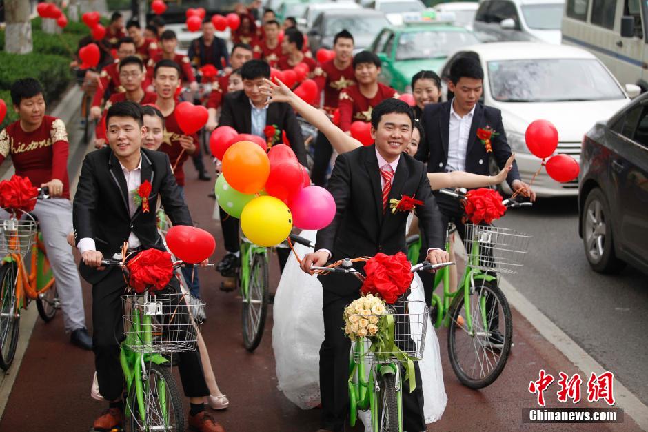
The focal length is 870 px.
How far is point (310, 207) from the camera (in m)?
4.414
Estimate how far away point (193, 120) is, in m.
7.152
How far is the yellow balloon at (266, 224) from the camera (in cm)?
427.3
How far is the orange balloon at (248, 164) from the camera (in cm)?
431.6
